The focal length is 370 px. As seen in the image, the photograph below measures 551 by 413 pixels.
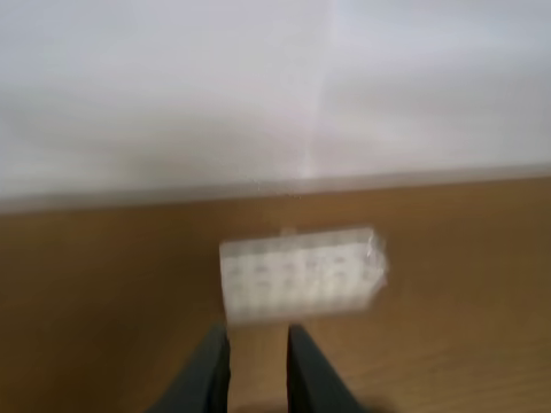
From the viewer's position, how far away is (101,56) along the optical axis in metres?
0.36

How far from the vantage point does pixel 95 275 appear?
1.573 ft

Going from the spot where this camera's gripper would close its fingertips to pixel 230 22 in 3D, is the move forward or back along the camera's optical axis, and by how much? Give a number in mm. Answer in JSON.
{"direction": "forward", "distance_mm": 259}

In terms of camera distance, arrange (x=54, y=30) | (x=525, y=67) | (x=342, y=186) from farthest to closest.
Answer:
(x=342, y=186)
(x=525, y=67)
(x=54, y=30)

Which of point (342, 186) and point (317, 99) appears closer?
point (317, 99)

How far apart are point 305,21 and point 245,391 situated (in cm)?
39.9

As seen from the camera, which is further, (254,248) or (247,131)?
(247,131)

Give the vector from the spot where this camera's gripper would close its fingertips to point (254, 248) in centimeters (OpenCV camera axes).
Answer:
(-1.9, 1.1, 32.0)

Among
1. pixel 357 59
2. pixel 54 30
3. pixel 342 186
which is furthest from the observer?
pixel 342 186

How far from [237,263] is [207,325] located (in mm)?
106

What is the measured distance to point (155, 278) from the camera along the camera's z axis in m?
0.48

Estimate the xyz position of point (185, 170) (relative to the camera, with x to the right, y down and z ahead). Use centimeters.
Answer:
(-13.0, -5.2, 52.8)

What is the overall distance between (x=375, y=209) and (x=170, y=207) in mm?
306

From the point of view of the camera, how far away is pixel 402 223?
0.55m

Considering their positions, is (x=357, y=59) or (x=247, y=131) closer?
(x=357, y=59)

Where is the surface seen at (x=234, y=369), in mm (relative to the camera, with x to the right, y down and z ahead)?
(-48, 190, 429)

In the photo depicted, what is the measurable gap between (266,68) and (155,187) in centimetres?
25.9

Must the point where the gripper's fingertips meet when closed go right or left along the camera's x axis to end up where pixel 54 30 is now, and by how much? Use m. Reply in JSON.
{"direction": "left", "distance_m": 0.203}

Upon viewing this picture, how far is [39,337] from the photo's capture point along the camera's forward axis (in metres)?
0.43

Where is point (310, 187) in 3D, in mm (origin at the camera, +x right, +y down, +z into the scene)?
(53, -29, 579)

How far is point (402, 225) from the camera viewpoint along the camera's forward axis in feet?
1.81

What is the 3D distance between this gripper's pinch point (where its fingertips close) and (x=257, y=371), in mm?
368

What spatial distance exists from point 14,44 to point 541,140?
676 millimetres

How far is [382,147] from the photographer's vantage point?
0.54 m

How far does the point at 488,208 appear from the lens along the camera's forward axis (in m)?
0.58

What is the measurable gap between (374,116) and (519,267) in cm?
29.0

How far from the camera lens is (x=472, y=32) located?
0.40 m
